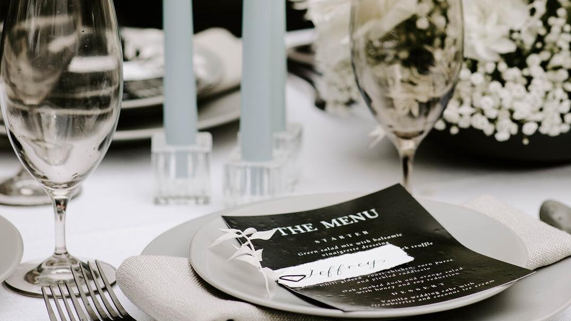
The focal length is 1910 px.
So how far is the black menu card at (372, 254) from the beige linen napkin at (212, 306) (meters)? Tell me briefly. Close to 0.12 meters.
Quick one: depth of the wine glass at (406, 39) (meters)? Tell me briefly. Maybe 1.25 meters.
Is the black menu card in front of the surface at (522, 171), as seen from the camera? Reply YES or NO. YES
Can you tell how far the beige linen napkin at (212, 306) is from the camera (meters)? Tell me briefly. Estimated at 1.08 meters.
